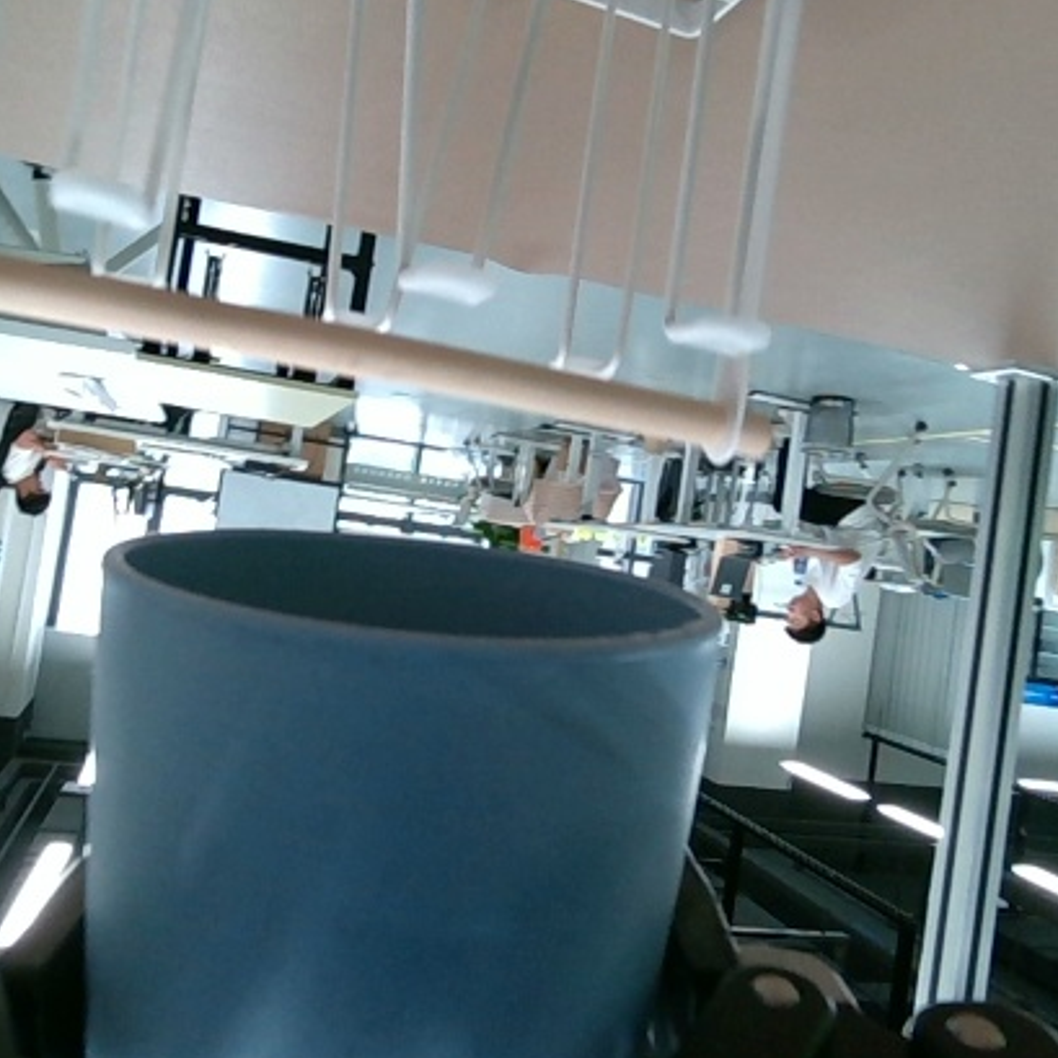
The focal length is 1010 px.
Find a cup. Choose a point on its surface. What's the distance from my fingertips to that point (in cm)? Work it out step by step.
Where the fingertips would meet: pixel (392, 863), depth ≈ 16.4 cm
Cup: pixel (399, 813), depth ≈ 9.3 cm
Ahead = object depth - fingertip depth = 9.3 - 16.4 = -7.1 cm
Right of the fingertips ≈ 0.5 cm
Down from the fingertips ≈ -3.2 cm
Distance = sqrt(ahead^2 + right^2 + down^2) = sqrt((-7.1)^2 + 0.5^2 + (-3.2)^2) = 7.8 cm
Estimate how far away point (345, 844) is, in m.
0.093
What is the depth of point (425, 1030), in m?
0.096
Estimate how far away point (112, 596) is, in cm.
10.6
